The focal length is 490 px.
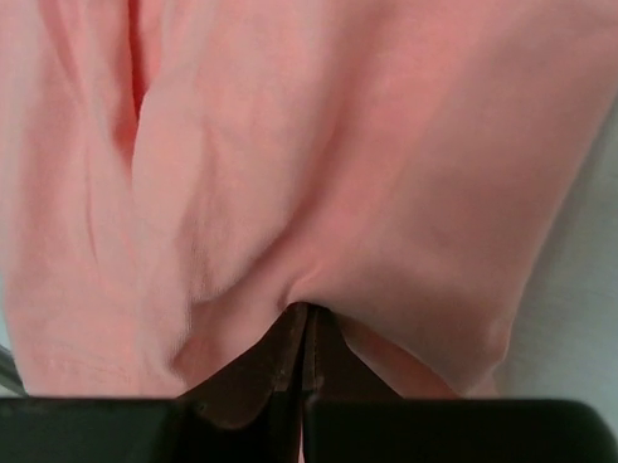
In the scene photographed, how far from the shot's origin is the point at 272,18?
0.122 metres

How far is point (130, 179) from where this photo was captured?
16.0 centimetres

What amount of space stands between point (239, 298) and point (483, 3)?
10.3 cm

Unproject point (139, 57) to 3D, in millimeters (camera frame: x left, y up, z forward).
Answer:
(50, 51, 150)

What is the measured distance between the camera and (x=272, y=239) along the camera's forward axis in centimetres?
14.1

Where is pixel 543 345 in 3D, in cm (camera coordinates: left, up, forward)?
(-5.9, -2.9, 12.0)

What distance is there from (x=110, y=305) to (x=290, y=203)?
9.5 cm

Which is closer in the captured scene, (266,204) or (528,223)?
(528,223)

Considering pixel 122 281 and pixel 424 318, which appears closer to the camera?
pixel 424 318

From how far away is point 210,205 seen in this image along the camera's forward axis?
14.6 cm

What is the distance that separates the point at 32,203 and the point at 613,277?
0.614 feet

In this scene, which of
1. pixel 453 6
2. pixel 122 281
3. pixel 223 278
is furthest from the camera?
pixel 122 281

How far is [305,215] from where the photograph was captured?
13.7 cm

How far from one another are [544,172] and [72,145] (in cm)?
14.8

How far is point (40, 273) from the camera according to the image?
0.198 metres

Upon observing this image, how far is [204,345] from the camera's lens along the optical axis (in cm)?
16.5

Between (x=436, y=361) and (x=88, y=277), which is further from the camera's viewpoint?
(x=88, y=277)

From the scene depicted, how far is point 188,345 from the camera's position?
165mm

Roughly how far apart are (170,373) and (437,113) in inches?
4.87

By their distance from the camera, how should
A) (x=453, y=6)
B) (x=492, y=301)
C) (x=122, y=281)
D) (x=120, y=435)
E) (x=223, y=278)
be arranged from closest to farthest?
(x=120, y=435)
(x=453, y=6)
(x=492, y=301)
(x=223, y=278)
(x=122, y=281)

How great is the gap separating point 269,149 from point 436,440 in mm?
108

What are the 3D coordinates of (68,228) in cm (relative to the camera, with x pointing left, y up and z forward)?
(8.8, 0.1, 18.5)

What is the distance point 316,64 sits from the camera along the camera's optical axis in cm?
11.8
